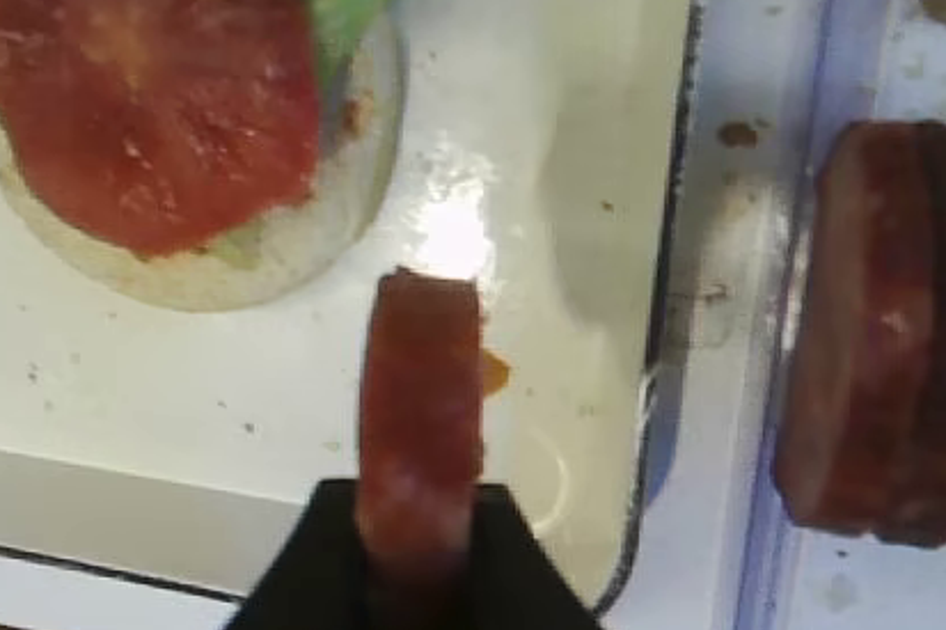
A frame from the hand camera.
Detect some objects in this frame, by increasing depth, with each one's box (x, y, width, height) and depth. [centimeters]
- red tomato slice: [355, 270, 128, 312]; 9.7 cm
- brown meat chunk: [774, 124, 161, 410]; 14.8 cm

